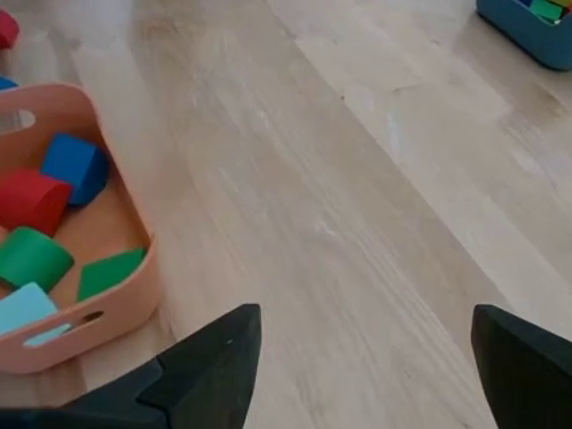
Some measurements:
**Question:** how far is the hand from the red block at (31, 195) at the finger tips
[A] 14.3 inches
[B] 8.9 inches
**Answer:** B

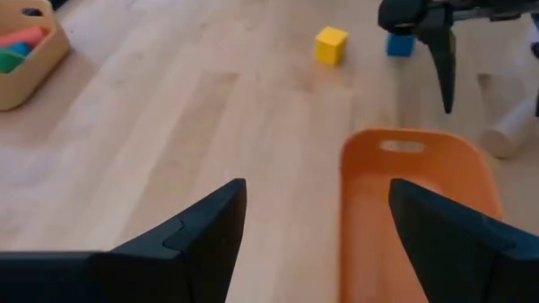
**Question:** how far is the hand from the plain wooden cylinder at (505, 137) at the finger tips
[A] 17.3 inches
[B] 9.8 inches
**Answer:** B

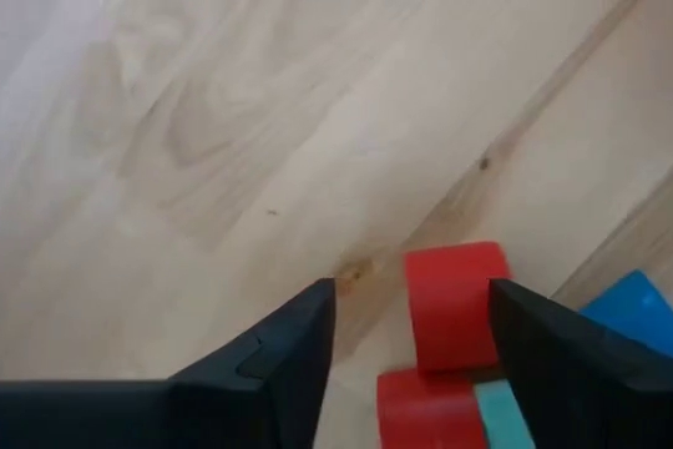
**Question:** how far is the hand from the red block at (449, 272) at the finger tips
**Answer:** 0.6 inches

